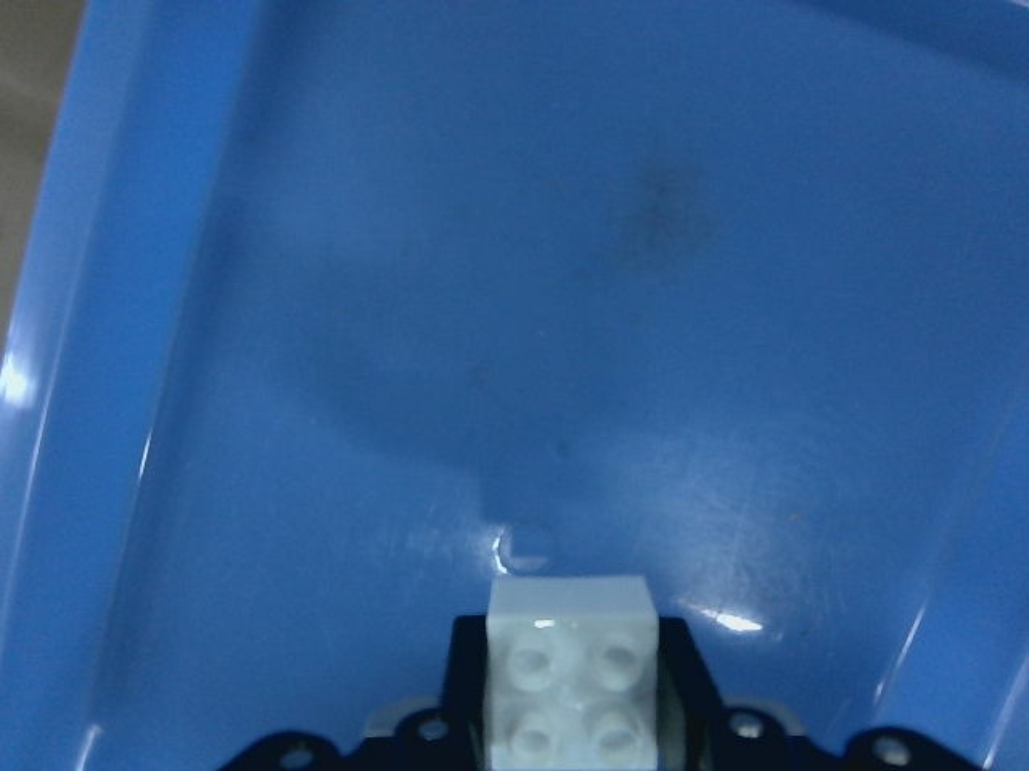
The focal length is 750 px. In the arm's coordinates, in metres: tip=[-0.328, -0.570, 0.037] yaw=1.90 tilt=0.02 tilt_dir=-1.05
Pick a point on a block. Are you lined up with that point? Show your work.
Block: pixel (569, 705)
Going straight down, the gripper lands at: (568, 577)
Offset right in the picture ≈ -0.002 m
Offset up in the picture ≈ 0.005 m, ignoring height (the point only appears below the landing spot because of the viewpoint)
Picture right, in the arm's axes = (cos(yaw), sin(yaw)) = (cos(1.90), sin(1.90)) = (-0.323, 0.946)
Picture up, in the arm's axes = (-sin(yaw), cos(yaw)) = (-0.946, -0.323)
Move = offset right × picture right + offset up × picture up = -0.002 × (-0.323, 0.946) + 0.005 × (-0.946, -0.323) = (-0.004, -0.004) m
New position = tip + move = (-0.328, -0.570) + (-0.004, -0.004) = (-0.332, -0.574) m
Distance to move = √((-0.004)² + (-0.004)²) = 0.006 m
Lined up (within 0.02 m)? 0.006 < 0.02, so yes
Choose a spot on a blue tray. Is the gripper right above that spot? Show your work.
Blue tray: pixel (415, 301)
Going straight down, the gripper lands at: (568, 577)
Offset right in the picture ≈ -0.039 m
Offset up in the picture ≈ 0.077 m
Picture right, in the arm's axes = (cos(yaw), sin(yaw)) = (cos(1.90), sin(1.90)) = (-0.323, 0.946)
Picture up, in the arm's axes = (-sin(yaw), cos(yaw)) = (-0.946, -0.323)
Move = offset right × picture right + offset up × picture up = -0.039 × (-0.323, 0.946) + 0.077 × (-0.946, -0.323) = (-0.060, -0.062) m
New position = tip + move = (-0.328, -0.570) + (-0.060, -0.062) = (-0.388, -0.632) m
Distance to move = √((-0.060)² + (-0.062)²) = 0.086 m
Lined up (within 0.02 m)? 0.086 ≥ 0.02, so no
